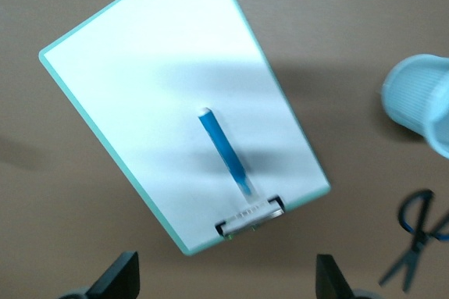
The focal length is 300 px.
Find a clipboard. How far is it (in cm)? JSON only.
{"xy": [139, 80], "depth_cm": 34.4}
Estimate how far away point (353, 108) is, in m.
0.35
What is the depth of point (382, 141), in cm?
36.6
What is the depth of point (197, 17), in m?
0.32
